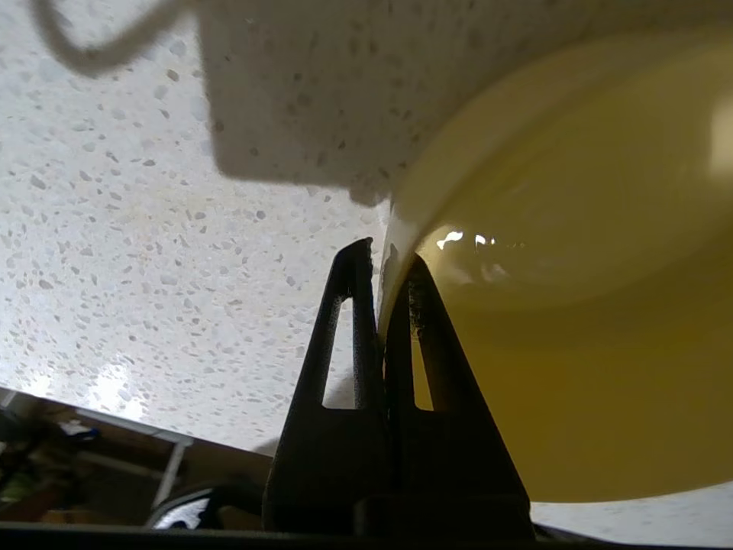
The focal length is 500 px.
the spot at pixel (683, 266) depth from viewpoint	0.146 m
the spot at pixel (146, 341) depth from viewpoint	0.181 m
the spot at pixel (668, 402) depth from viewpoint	0.148 m
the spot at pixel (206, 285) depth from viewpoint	0.165 m
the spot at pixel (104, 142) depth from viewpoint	0.134 m
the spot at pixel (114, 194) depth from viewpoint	0.144 m
